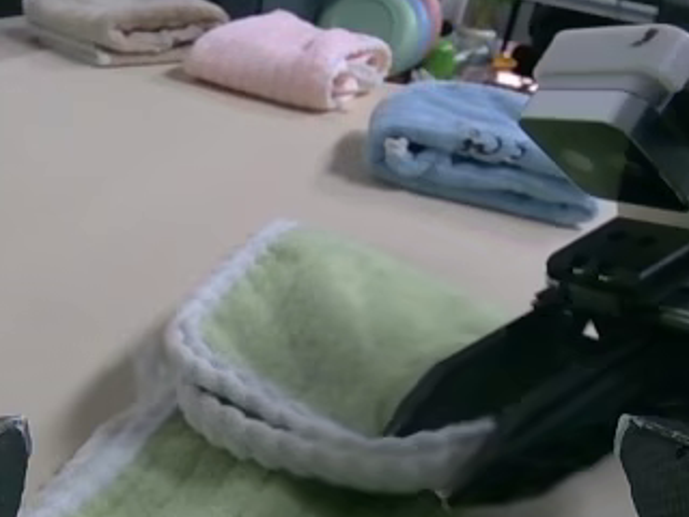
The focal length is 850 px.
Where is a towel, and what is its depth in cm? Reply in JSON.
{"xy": [276, 57], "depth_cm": 68.6}
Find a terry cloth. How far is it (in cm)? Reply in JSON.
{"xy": [119, 11], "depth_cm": 71.6}
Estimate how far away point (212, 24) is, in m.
0.77
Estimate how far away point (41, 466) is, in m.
0.25
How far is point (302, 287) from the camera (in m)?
0.33
